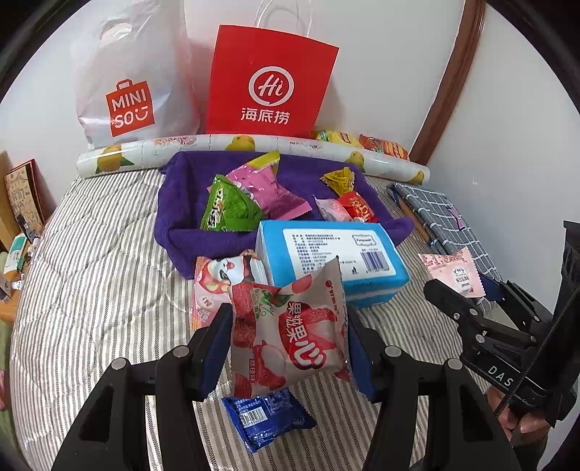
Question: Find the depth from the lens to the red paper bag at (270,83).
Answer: about 32.4 centimetres

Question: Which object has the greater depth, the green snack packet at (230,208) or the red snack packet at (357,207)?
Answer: the red snack packet

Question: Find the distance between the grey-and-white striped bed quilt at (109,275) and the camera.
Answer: about 19.5 centimetres

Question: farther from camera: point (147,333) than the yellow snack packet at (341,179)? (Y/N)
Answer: N

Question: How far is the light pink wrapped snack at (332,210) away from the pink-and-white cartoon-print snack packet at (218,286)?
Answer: about 20.6 centimetres

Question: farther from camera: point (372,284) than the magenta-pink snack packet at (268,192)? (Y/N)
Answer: N

